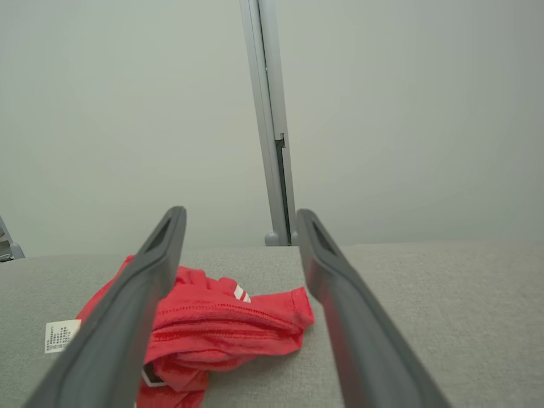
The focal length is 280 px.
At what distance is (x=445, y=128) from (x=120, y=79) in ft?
2.442

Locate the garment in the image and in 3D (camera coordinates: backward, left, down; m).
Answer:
[217,328], at (-0.192, 0.038, 0.088)

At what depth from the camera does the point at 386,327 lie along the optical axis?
6.5 cm

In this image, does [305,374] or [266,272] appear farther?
[266,272]

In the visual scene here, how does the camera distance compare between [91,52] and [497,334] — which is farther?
[91,52]

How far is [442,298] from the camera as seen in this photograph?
305mm

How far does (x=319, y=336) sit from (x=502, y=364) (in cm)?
14.4

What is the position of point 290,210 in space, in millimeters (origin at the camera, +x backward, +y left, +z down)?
(-714, -46, 16)

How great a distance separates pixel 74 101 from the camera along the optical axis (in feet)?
2.218

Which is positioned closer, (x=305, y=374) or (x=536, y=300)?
(x=305, y=374)

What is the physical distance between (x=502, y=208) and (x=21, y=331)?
0.888 metres

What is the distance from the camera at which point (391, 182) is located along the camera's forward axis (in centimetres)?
65.0

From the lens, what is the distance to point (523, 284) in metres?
0.313

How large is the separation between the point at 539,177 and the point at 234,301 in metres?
0.712

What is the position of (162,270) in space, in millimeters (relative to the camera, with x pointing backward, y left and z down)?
(-77, 32, 19)

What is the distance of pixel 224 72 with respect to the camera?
606 mm

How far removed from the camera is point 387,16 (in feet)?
1.733

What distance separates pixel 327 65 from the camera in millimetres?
574
